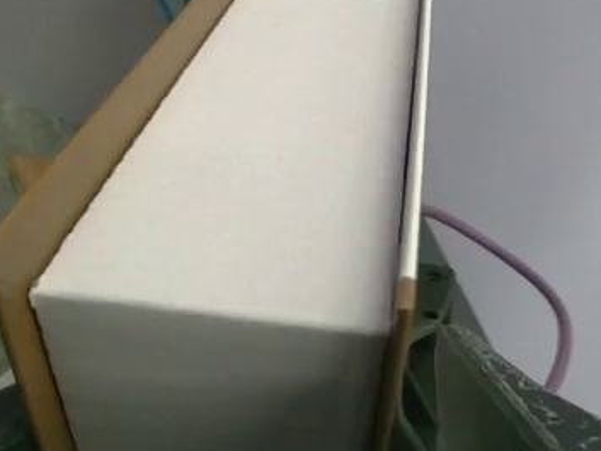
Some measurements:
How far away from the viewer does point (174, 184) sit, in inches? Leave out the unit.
3.6

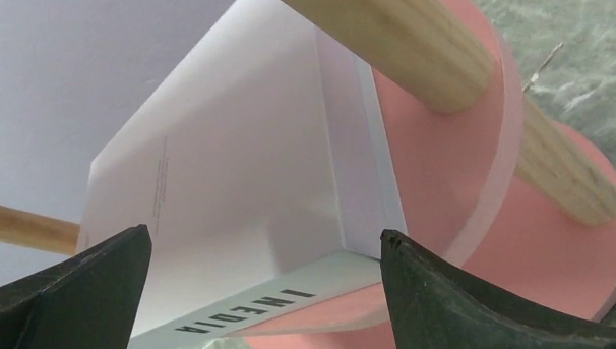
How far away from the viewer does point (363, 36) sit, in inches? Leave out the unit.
5.5

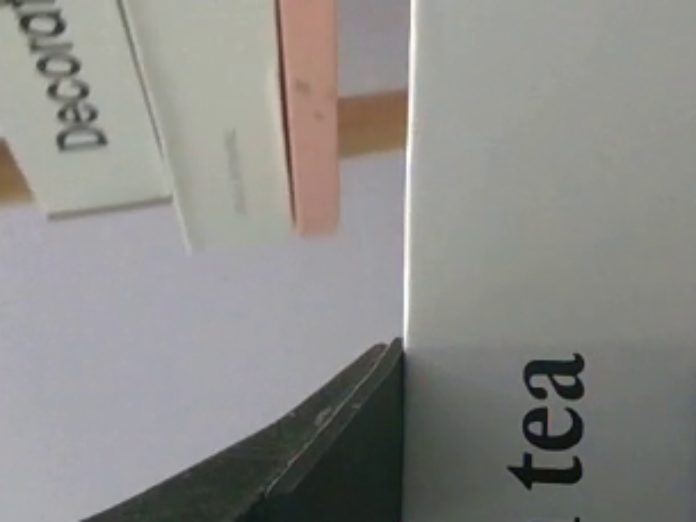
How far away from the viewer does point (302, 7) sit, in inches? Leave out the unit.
11.6

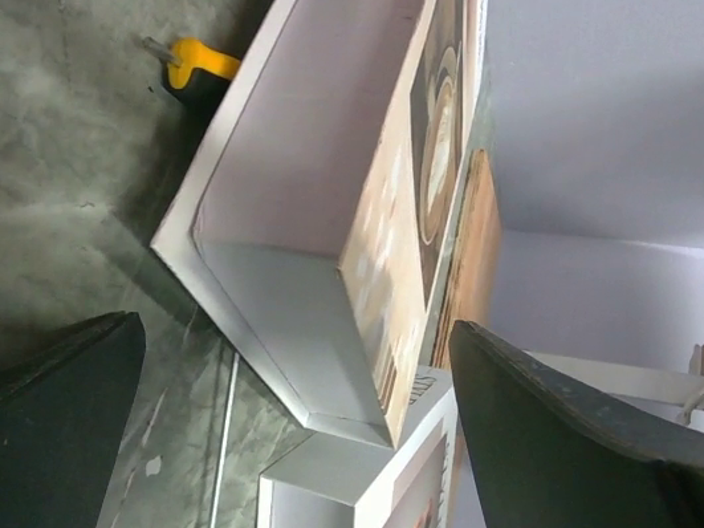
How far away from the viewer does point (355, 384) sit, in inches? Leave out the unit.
6.9

